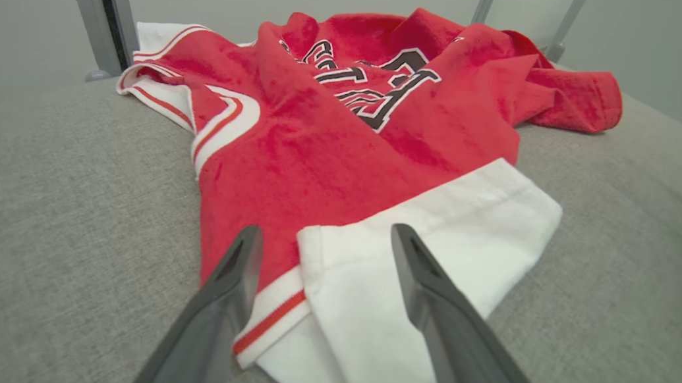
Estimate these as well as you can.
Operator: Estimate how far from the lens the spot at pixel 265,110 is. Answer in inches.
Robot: approximately 8.1 inches
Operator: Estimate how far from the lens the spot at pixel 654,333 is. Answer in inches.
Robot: approximately 6.3 inches
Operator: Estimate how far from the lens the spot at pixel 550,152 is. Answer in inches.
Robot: approximately 11.0 inches
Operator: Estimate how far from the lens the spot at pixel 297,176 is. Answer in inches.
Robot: approximately 6.8 inches
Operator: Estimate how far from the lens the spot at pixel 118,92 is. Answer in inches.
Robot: approximately 9.1 inches
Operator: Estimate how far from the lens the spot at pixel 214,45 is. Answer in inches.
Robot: approximately 9.9 inches
